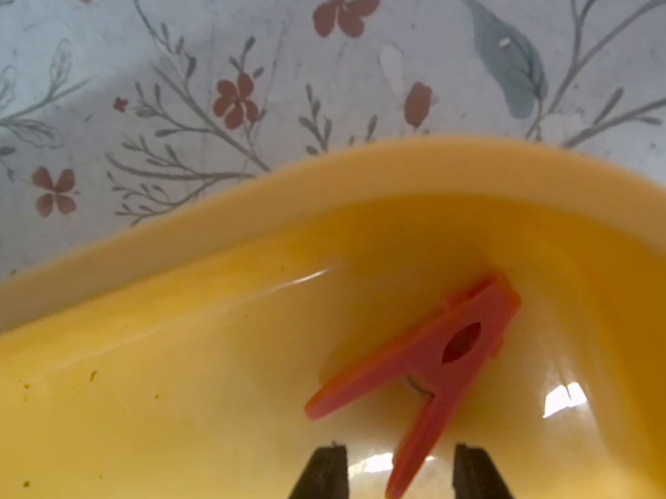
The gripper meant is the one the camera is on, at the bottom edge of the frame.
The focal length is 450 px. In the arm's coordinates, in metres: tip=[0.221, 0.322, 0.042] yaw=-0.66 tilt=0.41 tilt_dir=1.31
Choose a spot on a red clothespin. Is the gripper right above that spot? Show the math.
Red clothespin: at (442, 352)
Where the gripper would land: (414, 426)
Offset right in the image ≈ 0.007 m
Offset up in the image ≈ 0.019 m
Image right, in the arm's axes = (cos(yaw), sin(yaw)) = (cos(-0.66), sin(-0.66)) = (0.790, -0.613)
Image up, in the arm's axes = (-sin(yaw), cos(yaw)) = (0.613, 0.790)
Move = offset right × image right + offset up × image up = 0.007 × (0.790, -0.613) + 0.019 × (0.613, 0.790) = (0.017, 0.011) m
Target = tip + move = (0.221, 0.322) + (0.017, 0.011) = (0.238, 0.333) m
Length of the move = √(0.017² + 0.011²) = 0.02025 m
Lined up (within 0.02 m)? 0.02025 ≥ 0.02, so no
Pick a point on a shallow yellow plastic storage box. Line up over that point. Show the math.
Shallow yellow plastic storage box: at (36, 461)
Where the gripper would land: (414, 426)
Offset right in the image ≈ -0.110 m
Offset up in the image ≈ -0.020 m
Image right, in the arm's axes = (cos(yaw), sin(yaw)) = (cos(-0.66), sin(-0.66)) = (0.790, -0.613)
Image up, in the arm's axes = (-sin(yaw), cos(yaw)) = (0.613, 0.790)
Move = offset right × image right + offset up × image up = -0.110 × (0.790, -0.613) + (-0.020) × (0.613, 0.790) = (-0.099, 0.052) m
Target = tip + move = (0.221, 0.322) + (-0.099, 0.052) = (0.122, 0.374) m
Length of the move = √((-0.099)² + 0.052²) = 0.112 m
Lined up to begin with (within 0.02 m)? 0.112 ≥ 0.02, so no
